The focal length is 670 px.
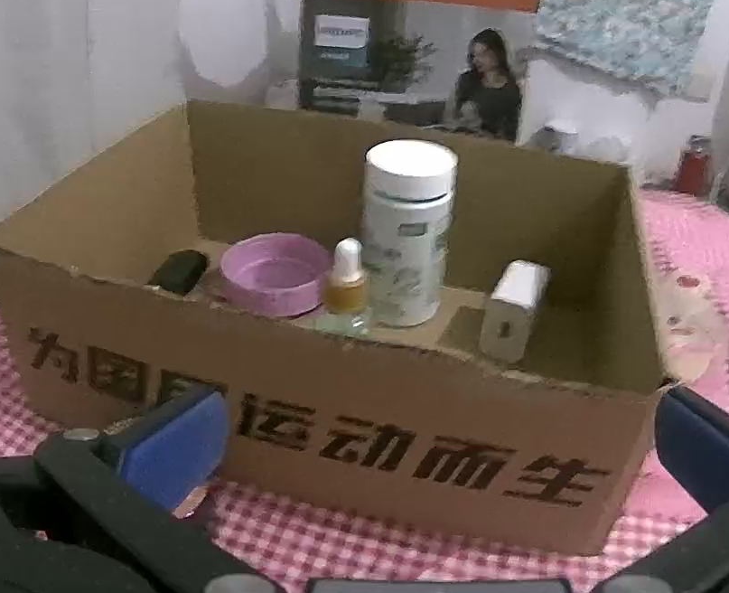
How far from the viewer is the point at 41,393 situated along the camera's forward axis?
13.11 inches

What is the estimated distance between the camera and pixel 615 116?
1745 mm

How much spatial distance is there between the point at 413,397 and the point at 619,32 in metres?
1.693

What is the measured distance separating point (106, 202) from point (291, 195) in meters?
0.137

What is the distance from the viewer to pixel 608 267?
41.4cm

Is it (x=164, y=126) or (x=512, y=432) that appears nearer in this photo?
(x=512, y=432)

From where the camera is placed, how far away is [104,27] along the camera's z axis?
1.439 metres

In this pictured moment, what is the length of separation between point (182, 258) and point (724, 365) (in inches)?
14.79

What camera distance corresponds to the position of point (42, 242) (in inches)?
13.52

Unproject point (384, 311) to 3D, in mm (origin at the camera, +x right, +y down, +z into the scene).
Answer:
(13, 9, 435)

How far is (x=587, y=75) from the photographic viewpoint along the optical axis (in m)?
1.703

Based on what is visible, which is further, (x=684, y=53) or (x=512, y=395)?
(x=684, y=53)

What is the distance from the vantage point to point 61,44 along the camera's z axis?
1.339m

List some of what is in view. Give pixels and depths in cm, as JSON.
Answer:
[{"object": "lilac bowl", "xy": [274, 274], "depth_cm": 45.6}, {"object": "small dropper bottle", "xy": [346, 287], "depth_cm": 39.4}, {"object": "tall white pill bottle", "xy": [409, 245], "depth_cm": 41.0}, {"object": "white charger plug", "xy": [516, 310], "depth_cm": 39.6}]

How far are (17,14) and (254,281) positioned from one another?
1.168 meters

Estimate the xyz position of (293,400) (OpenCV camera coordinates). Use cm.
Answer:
(-2.9, 4.2, 27.3)

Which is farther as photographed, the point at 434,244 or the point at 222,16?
the point at 222,16

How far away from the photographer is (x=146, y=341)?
0.282 meters
